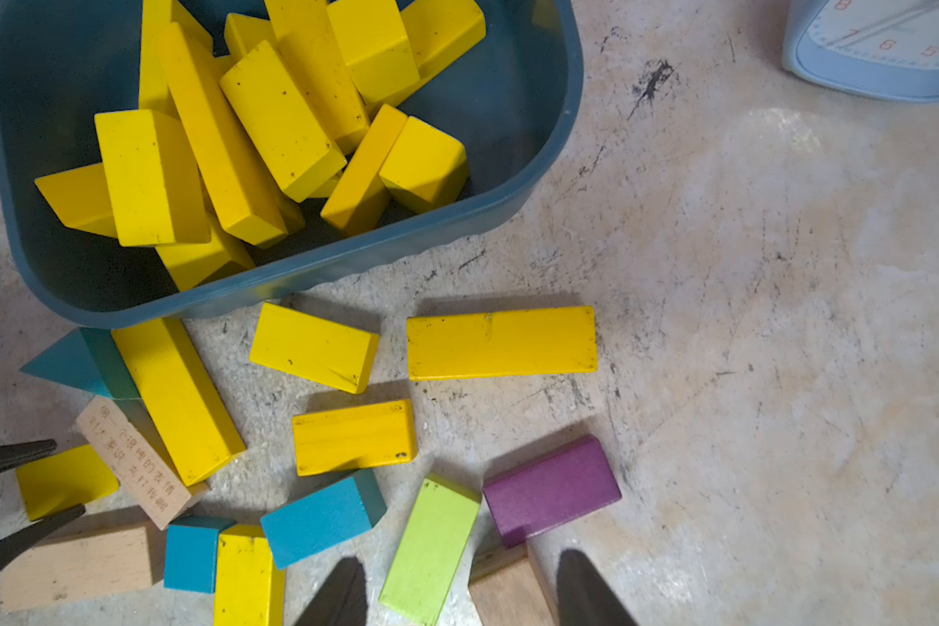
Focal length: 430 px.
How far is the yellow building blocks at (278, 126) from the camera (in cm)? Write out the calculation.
Physical span ≈ 3.0 cm
Opposite edges: (253, 143), (312, 106)
Apparent span = √((312 − 253)² + (143 − 106)²) = 70 px
Depth = focal length × physical span ÷ apparent span = 430 × 3.0 ÷ 70 = 18.4 cm
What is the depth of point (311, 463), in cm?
21.2
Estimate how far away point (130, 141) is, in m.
0.176
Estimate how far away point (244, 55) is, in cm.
21.2
